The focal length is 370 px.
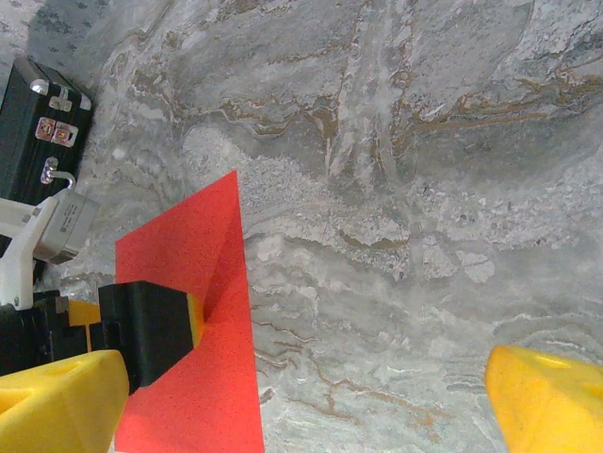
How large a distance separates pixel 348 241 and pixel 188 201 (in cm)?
16.2

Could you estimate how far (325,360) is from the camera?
197mm

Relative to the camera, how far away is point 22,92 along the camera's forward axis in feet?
1.523

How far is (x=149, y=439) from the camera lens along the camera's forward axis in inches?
11.69

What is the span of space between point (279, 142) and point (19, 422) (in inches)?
8.10

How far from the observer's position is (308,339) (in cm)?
20.6

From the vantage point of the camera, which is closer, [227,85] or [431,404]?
[431,404]

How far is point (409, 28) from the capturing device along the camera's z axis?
19.2 cm

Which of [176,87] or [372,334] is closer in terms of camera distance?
[372,334]

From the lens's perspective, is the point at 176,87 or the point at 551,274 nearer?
the point at 551,274

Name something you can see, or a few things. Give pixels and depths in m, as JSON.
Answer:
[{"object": "sheet", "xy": [203, 378], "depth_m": 0.261}]

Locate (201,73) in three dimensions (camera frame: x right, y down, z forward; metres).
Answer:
(-0.089, -0.135, 0.321)

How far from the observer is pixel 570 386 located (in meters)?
0.069

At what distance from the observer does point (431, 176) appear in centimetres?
17.3

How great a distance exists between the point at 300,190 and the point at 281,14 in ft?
0.442

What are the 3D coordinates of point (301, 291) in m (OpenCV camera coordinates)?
(0.000, 0.037, 0.214)

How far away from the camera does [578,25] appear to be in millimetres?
143

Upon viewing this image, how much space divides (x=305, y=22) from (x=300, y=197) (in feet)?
0.395
